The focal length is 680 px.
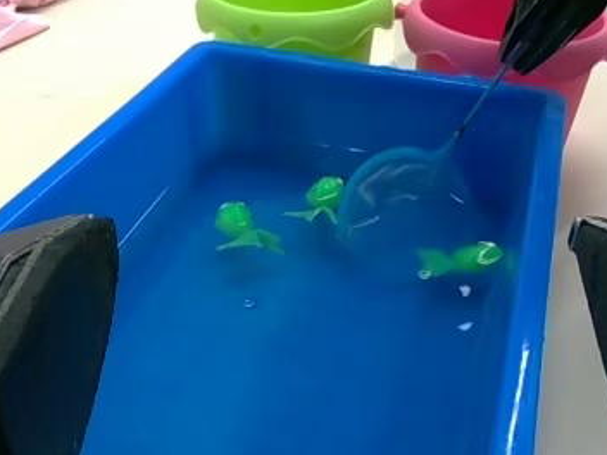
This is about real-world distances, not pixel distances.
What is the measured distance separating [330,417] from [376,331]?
0.05 metres

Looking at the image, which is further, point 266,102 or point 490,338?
point 266,102

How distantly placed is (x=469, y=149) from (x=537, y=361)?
0.14 m

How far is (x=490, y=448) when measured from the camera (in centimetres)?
18.0

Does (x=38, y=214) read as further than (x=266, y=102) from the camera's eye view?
No

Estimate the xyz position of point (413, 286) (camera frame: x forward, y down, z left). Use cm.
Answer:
(30.0, 2.6, -4.8)

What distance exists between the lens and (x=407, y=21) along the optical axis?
1.198 feet

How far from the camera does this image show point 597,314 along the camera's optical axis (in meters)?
0.09

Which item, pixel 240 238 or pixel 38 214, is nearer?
pixel 38 214

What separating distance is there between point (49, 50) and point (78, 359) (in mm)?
557

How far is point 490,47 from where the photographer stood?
1.043 feet

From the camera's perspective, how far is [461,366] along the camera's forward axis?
26.5 centimetres

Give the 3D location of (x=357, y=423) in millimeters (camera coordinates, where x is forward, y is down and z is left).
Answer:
(244, 71, -19)

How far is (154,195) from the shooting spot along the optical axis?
0.34 m

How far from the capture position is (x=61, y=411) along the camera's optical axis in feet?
0.23

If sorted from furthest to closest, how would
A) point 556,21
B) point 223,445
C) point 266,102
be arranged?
point 266,102 → point 556,21 → point 223,445

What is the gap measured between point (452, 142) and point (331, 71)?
68 millimetres

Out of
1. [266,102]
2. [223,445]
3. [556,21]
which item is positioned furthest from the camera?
[266,102]

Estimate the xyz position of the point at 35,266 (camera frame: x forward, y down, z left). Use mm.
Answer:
(70, 4, 28)

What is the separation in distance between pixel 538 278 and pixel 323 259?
0.12 meters

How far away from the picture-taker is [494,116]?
1.007ft

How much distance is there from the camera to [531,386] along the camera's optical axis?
0.19m

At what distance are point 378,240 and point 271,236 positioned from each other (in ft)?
0.17
